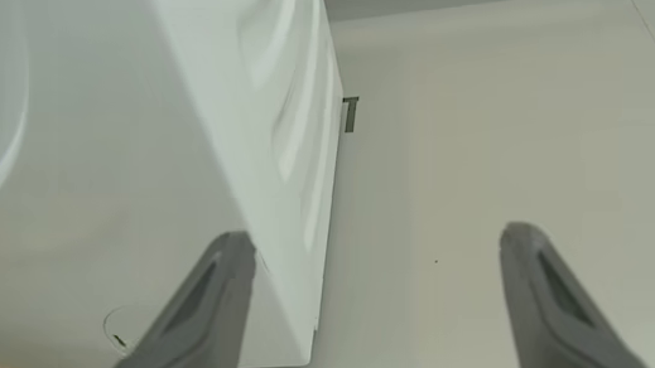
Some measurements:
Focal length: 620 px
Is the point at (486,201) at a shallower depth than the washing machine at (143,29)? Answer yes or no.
No

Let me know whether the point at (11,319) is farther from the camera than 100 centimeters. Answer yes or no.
No

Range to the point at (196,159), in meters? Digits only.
0.386

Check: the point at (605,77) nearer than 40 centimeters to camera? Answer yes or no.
No

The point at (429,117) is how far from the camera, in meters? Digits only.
0.815

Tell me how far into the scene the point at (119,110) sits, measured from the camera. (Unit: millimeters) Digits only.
363

